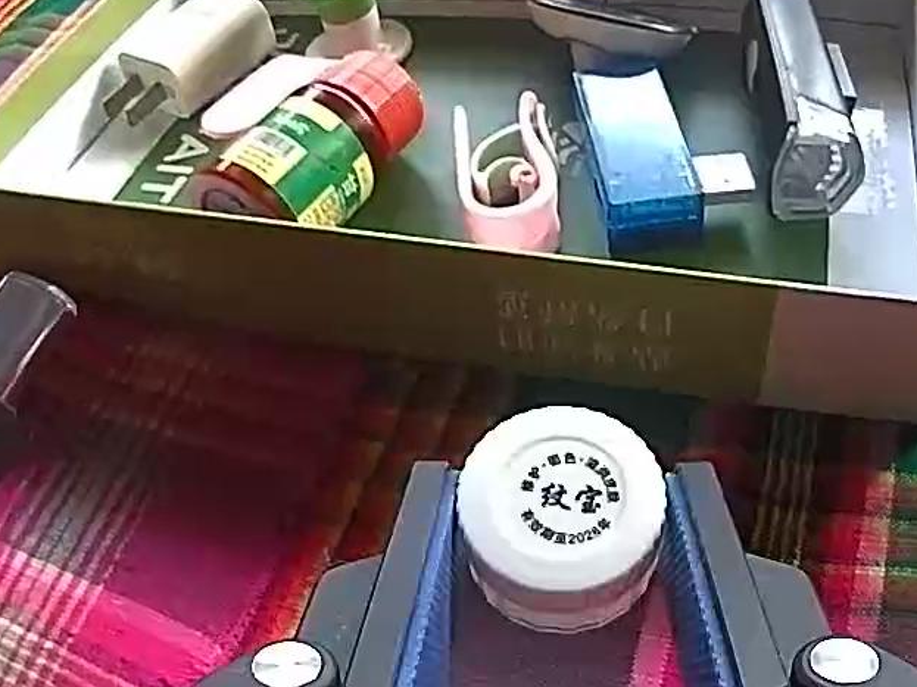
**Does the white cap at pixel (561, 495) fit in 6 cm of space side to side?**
yes

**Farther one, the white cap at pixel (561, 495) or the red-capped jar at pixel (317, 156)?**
Probably the red-capped jar.

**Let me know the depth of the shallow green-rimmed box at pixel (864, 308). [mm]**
146 mm or so.

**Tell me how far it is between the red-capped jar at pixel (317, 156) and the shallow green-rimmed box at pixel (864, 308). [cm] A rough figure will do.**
That's roughly 12 cm.

